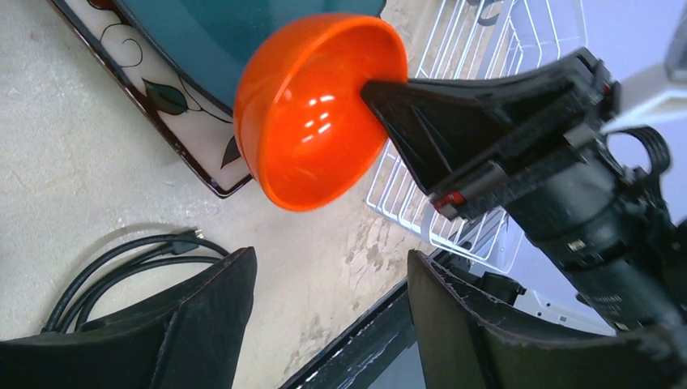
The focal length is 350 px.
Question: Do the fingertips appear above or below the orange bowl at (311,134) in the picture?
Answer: The fingertips appear below the orange bowl at (311,134) in the picture.

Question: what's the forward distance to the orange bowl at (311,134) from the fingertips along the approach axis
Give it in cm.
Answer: Something like 9.2 cm.

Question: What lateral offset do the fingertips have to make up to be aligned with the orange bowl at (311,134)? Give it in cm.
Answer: Roughly 1.5 cm left.

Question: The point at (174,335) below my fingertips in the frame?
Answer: Yes.

